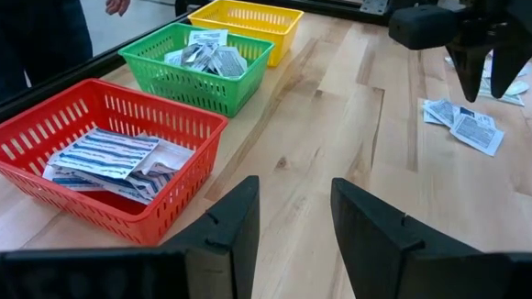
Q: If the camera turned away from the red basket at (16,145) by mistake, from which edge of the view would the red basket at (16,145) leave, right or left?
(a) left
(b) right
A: a
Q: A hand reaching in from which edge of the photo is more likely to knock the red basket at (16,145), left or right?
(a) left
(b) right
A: a
